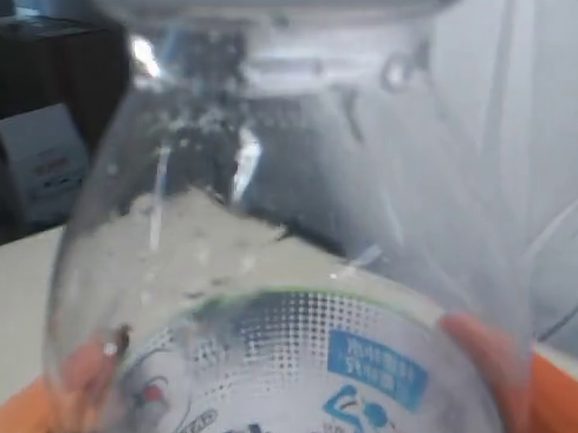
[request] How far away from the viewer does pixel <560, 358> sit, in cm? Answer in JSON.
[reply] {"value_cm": 62.0}
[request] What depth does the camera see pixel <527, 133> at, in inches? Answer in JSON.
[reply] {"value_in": 22.7}
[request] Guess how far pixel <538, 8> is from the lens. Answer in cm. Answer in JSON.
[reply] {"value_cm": 53.3}
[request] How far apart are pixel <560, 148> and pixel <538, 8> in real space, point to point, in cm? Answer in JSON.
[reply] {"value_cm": 13.1}
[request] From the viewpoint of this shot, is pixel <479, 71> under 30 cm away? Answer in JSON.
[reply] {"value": false}
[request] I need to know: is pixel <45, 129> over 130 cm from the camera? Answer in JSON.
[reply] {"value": true}
